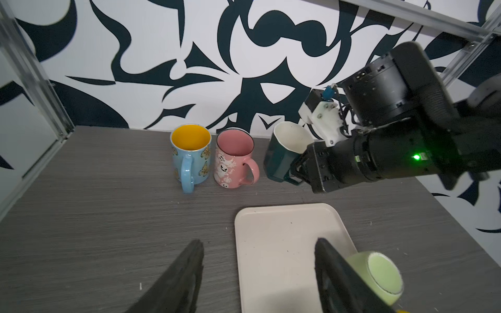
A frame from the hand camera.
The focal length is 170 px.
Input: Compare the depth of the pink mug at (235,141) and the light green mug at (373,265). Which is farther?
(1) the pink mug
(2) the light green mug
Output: 1
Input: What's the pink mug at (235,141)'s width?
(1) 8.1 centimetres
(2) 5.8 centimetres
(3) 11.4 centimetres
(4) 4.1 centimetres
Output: 1
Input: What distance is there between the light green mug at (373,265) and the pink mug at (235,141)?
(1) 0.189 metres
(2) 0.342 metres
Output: 2
